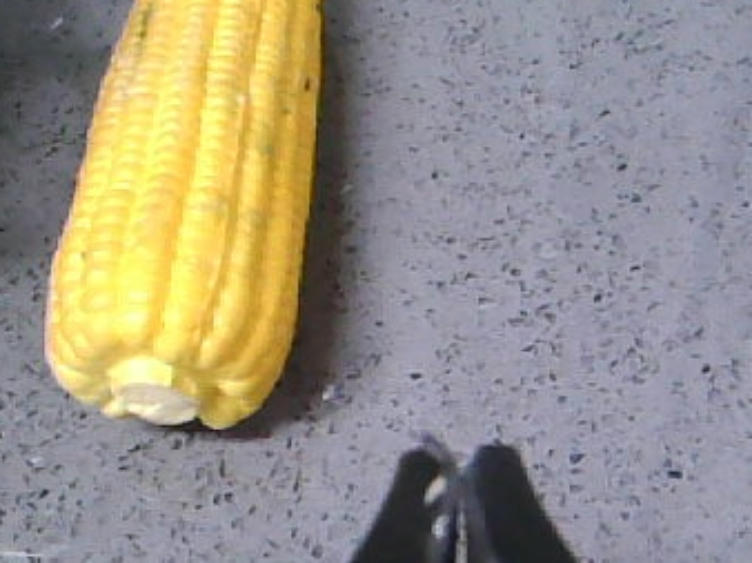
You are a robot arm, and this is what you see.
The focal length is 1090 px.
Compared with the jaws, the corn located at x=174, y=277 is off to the left.
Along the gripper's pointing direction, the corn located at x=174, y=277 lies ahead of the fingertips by 97 mm.
